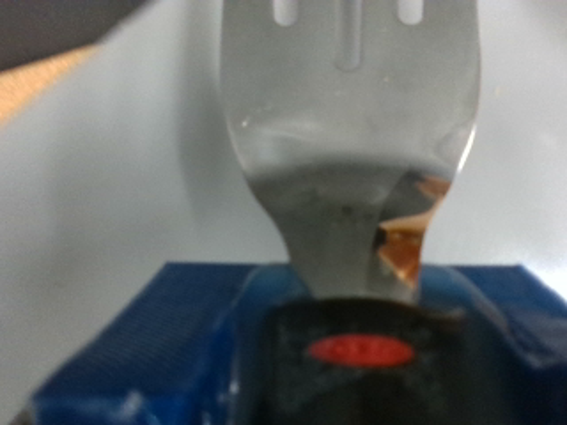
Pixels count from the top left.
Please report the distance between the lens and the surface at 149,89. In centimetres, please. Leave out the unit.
39.4
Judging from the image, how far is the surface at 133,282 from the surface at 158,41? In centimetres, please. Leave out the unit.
17.5
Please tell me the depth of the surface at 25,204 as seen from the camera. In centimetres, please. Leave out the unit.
38.5
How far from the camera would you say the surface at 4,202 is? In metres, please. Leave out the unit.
0.386
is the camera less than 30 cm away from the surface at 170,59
no
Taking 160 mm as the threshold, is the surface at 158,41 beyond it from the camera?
yes
